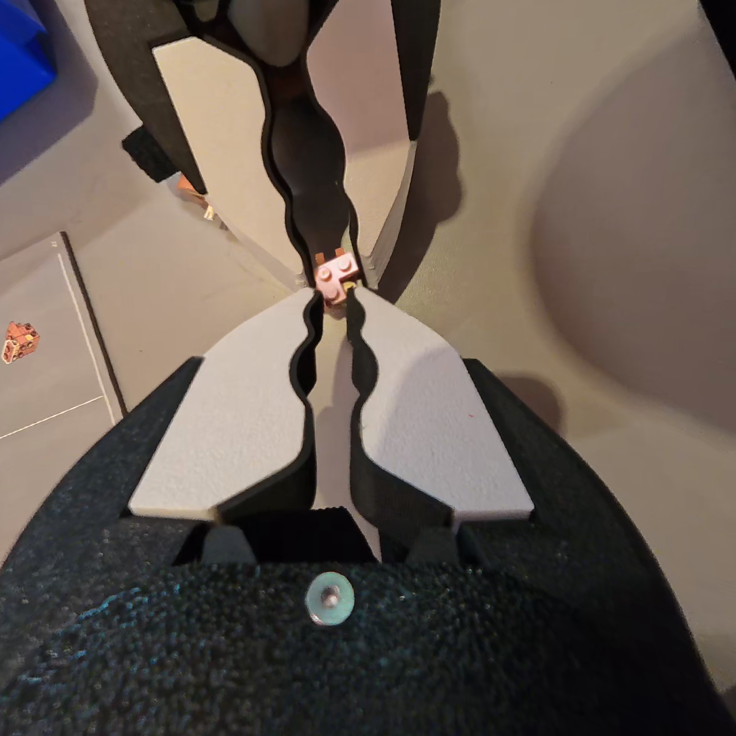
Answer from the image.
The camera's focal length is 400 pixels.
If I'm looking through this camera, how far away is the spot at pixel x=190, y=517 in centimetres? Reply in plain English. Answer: By my estimate, the spot at pixel x=190, y=517 is 6.3 cm from the camera.
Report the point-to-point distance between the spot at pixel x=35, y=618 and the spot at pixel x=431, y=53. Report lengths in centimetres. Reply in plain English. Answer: The distance separating the spot at pixel x=35, y=618 and the spot at pixel x=431, y=53 is roughly 14.7 cm.
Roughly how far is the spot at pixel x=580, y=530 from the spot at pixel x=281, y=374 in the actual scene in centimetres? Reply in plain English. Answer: The real-world distance between the spot at pixel x=580, y=530 and the spot at pixel x=281, y=374 is approximately 6.1 cm.
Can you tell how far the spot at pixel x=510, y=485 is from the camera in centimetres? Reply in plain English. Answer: Along the camera's viewing axis, the spot at pixel x=510, y=485 is 7.1 cm out.
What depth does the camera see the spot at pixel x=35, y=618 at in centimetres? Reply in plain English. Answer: Seen from the camera, the spot at pixel x=35, y=618 lies at a depth of 5.1 cm.
